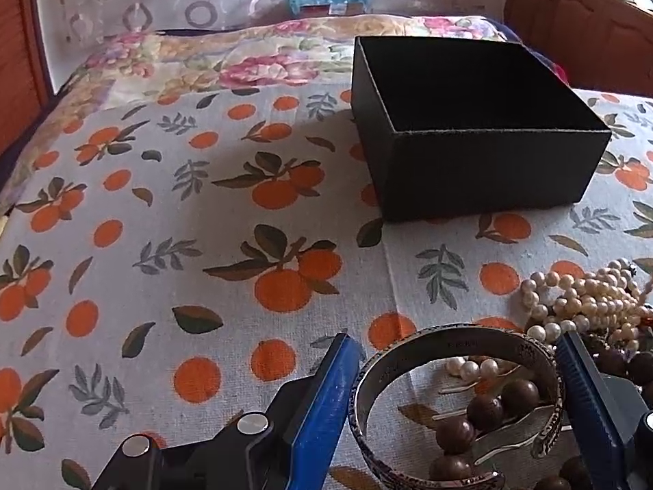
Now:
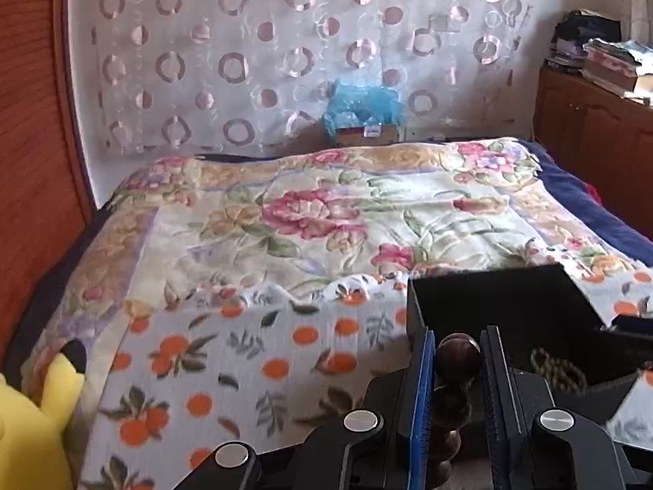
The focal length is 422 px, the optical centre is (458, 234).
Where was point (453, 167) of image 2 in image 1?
hidden
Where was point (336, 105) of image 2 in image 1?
out of view
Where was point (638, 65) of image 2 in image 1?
out of view
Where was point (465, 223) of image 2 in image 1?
hidden
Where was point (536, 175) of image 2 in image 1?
hidden
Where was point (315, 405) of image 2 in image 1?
[240, 167]
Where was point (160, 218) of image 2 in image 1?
[116, 89]
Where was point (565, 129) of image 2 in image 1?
[536, 18]
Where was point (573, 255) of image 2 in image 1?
hidden
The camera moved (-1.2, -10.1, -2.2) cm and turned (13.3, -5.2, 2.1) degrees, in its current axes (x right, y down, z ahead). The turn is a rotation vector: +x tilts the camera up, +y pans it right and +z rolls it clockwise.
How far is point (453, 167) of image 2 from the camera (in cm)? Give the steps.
In image 1: hidden, so can't triangulate
Depth: about 139.3 cm
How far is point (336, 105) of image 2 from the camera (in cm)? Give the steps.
In image 1: out of view, so can't triangulate
Depth: about 194.1 cm
